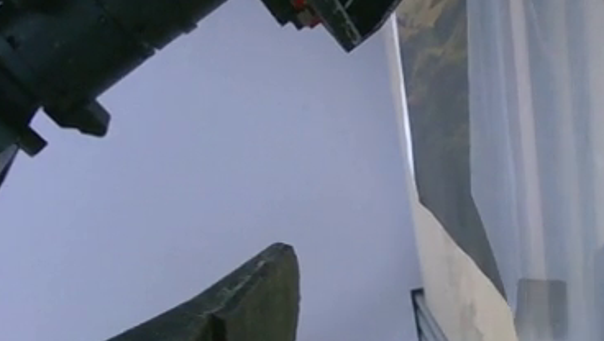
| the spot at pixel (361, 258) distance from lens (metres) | 0.789 |
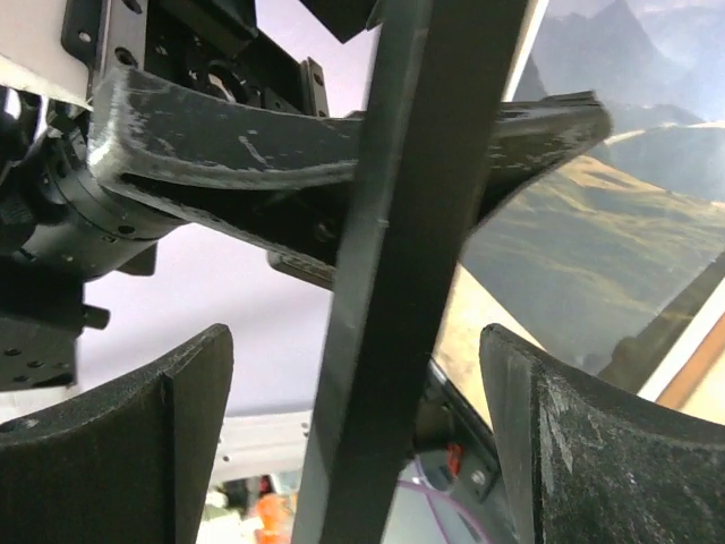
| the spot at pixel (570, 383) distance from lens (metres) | 0.093 |
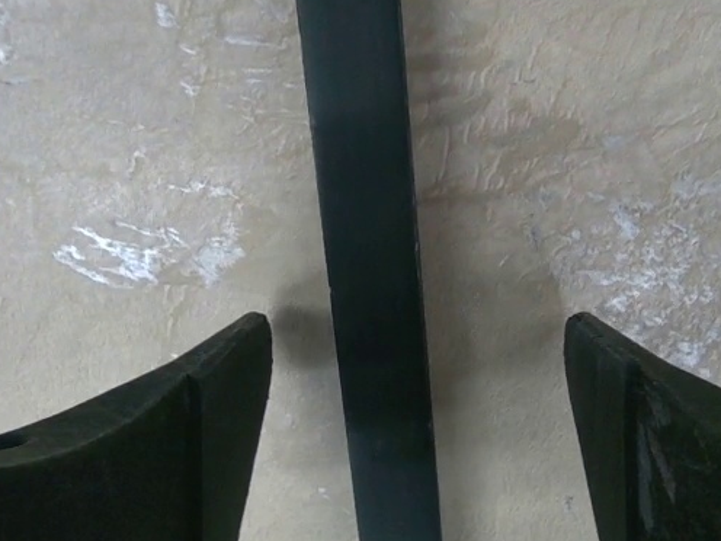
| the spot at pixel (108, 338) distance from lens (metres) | 0.165 |
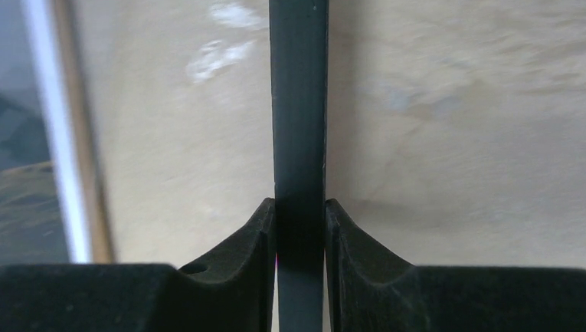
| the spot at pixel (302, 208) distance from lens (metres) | 0.130 |
